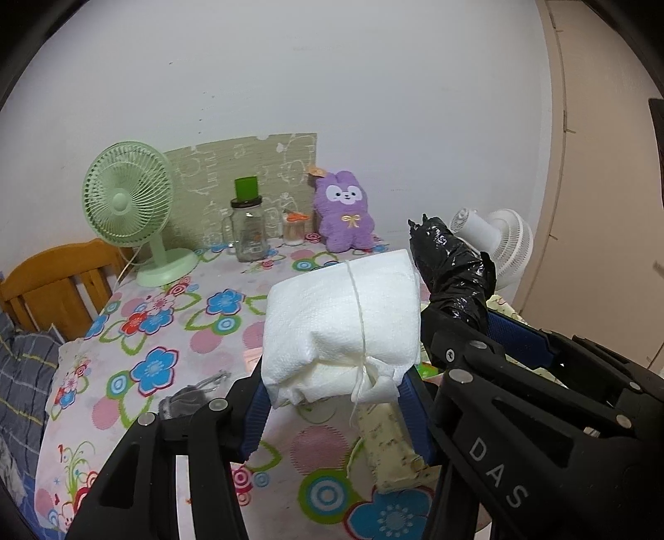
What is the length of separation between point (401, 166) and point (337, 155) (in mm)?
202

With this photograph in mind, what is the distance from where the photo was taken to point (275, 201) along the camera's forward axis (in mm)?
642

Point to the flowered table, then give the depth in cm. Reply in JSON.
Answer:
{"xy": [166, 332], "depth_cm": 35.2}

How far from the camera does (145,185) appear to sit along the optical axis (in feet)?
1.102

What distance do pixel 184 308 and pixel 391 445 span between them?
16.34 inches

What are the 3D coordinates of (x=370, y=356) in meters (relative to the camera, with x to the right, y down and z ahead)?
(0.014, 0.025, 0.094)

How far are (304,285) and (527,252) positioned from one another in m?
0.744

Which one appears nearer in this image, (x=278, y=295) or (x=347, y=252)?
(x=278, y=295)

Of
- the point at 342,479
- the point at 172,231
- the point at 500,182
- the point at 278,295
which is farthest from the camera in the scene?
the point at 500,182

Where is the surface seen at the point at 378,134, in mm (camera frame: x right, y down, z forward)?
(123, -433, 609)

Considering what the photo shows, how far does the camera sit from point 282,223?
24.18 inches

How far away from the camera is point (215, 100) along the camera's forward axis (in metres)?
0.448

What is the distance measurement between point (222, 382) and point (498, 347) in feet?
0.987

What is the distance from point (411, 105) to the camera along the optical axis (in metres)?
0.576

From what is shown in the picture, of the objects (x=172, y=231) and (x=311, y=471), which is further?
(x=172, y=231)

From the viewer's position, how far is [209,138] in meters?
0.499

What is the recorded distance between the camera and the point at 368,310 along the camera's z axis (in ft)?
0.323

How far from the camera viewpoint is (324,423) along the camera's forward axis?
0.800 feet
